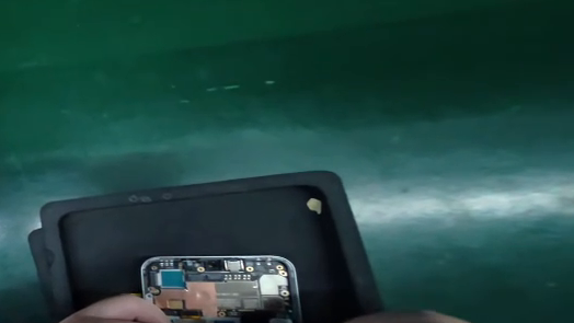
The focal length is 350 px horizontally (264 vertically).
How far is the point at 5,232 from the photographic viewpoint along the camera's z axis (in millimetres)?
179

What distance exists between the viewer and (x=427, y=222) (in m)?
0.286

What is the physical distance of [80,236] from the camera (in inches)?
6.81

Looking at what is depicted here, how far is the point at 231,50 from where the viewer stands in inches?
10.66

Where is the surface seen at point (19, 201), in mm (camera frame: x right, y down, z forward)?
(-154, 31, 188)

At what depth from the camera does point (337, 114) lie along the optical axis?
0.282 metres

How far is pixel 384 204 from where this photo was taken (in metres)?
0.278

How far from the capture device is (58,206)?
165 millimetres

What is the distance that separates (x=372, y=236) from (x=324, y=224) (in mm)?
54

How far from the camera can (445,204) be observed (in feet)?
0.960

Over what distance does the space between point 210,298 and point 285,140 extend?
0.138 m

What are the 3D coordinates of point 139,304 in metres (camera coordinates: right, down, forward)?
(-0.058, 0.094, 0.162)

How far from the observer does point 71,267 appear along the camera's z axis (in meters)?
0.168

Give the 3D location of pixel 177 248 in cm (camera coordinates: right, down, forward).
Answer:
(-4.7, 6.2, 19.3)
